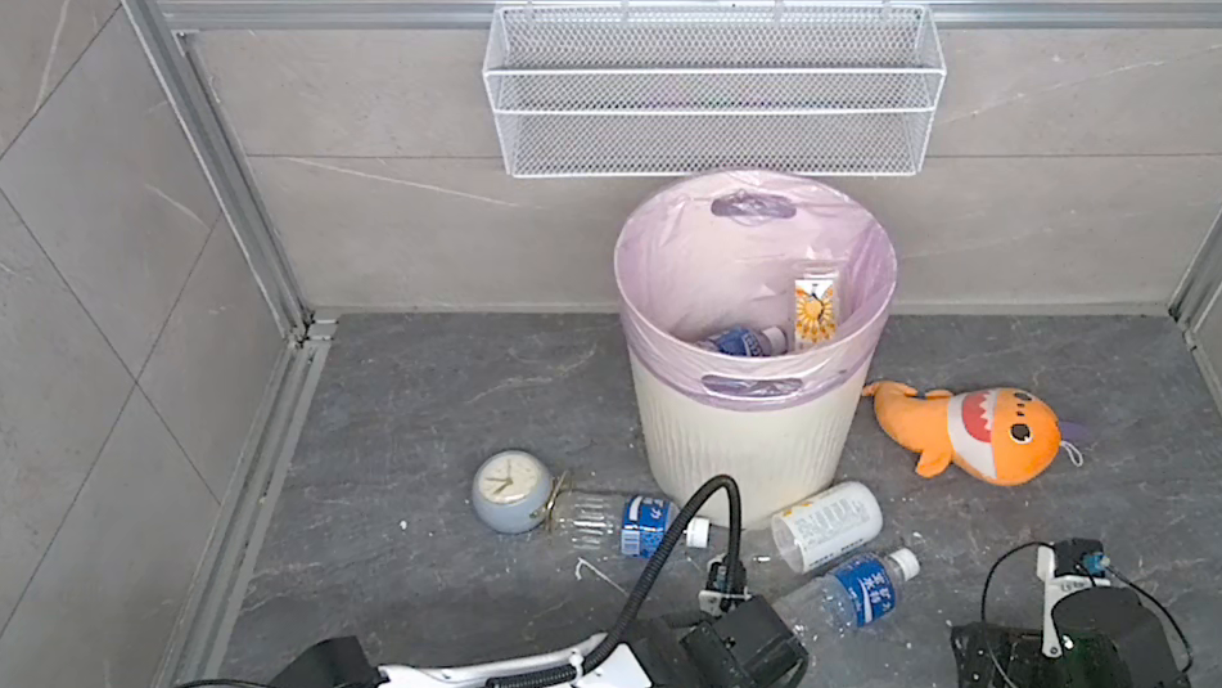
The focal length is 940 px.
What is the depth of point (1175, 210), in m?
1.148
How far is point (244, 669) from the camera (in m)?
0.930
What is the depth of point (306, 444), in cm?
110.4
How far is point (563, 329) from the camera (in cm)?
121.9
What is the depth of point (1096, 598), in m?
0.656
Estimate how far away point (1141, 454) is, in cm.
109.6
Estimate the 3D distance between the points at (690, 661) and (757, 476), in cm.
32.3
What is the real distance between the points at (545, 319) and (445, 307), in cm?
14.5
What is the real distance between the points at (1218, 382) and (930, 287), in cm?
39.4
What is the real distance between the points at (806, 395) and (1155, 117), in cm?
55.5
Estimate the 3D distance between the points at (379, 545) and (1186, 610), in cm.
85.3
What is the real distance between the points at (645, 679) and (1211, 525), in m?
0.745
